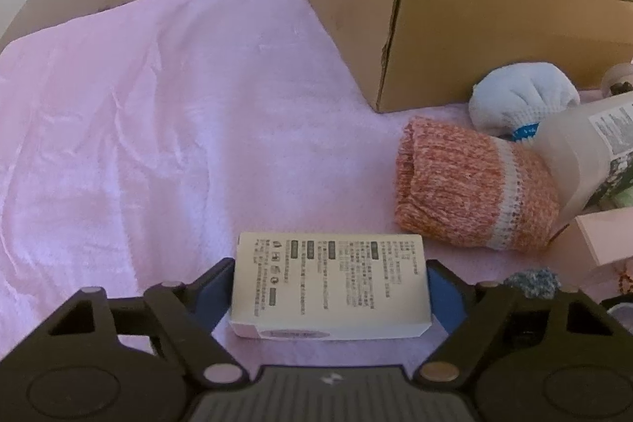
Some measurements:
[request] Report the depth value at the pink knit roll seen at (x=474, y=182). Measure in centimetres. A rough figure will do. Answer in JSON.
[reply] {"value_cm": 15}
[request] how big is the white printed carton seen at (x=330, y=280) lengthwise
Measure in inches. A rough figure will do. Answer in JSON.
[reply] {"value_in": 3}
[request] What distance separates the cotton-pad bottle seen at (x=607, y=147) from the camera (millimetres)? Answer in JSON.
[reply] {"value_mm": 133}
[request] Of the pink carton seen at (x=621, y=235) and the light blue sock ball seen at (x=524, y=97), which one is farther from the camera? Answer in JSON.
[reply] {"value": "light blue sock ball"}
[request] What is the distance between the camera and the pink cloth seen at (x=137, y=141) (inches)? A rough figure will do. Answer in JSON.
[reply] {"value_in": 7}
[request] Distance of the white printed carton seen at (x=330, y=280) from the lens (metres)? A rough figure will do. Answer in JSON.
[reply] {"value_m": 0.12}
